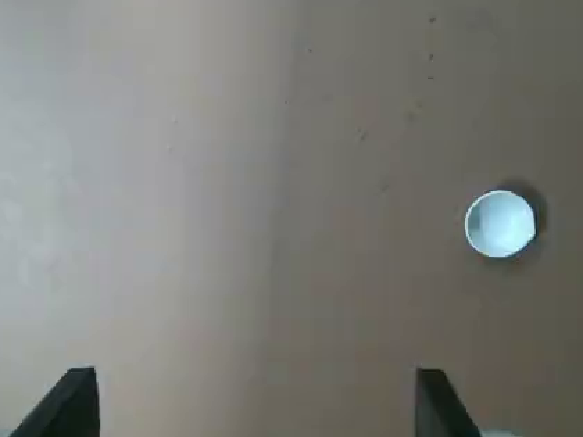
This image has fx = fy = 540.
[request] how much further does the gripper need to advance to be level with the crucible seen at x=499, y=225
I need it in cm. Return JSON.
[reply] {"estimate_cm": 37.8}
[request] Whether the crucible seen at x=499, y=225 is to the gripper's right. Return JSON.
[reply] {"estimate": true}
